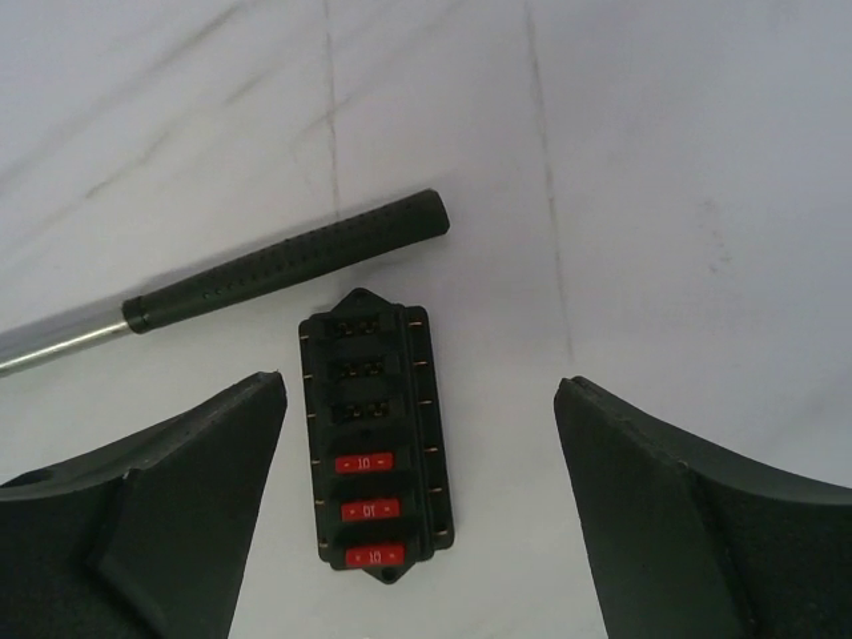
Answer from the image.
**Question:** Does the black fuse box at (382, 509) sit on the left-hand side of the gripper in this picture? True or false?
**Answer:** True

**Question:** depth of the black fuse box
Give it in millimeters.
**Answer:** 193 mm

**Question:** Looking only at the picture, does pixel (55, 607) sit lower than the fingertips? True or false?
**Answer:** True

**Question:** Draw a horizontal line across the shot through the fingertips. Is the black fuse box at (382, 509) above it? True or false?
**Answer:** False

